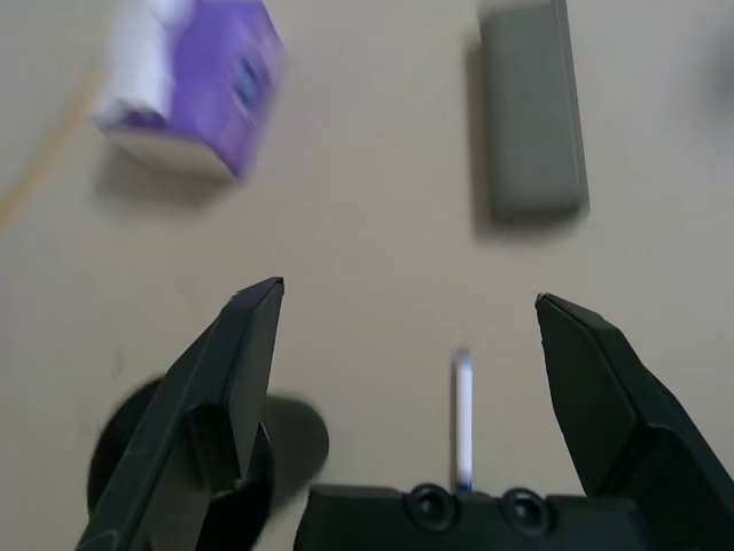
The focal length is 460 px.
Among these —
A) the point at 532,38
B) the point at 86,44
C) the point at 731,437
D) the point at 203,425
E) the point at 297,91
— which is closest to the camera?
the point at 203,425

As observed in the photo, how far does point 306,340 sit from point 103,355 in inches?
6.38

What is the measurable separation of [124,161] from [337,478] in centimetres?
31.7

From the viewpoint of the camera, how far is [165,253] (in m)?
0.362

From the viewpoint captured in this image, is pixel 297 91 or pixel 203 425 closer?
pixel 203 425

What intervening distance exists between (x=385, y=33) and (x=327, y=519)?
408 millimetres

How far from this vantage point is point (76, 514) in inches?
12.52

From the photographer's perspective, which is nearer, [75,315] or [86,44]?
[75,315]

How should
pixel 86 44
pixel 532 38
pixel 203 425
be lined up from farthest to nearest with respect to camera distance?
pixel 86 44, pixel 532 38, pixel 203 425

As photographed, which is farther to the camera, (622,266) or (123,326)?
(123,326)

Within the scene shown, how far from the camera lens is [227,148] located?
0.330 meters

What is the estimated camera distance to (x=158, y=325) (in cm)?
34.6

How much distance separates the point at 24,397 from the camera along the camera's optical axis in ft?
1.146

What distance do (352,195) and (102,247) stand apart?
0.213 meters

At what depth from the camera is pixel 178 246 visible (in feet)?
1.185

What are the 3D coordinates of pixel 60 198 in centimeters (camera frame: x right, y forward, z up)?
(-26.8, 39.5, 7.1)

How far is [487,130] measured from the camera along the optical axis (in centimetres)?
31.3

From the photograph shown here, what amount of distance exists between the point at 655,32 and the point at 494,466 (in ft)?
1.123

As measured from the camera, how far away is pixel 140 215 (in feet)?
1.231

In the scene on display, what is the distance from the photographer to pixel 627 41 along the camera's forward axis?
13.59 inches

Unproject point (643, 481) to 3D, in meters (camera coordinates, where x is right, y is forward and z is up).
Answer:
(0.049, 0.080, -0.036)

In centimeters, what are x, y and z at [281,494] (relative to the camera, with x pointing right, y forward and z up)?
(-5.5, 29.7, -14.1)

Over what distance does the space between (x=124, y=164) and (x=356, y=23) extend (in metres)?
0.237
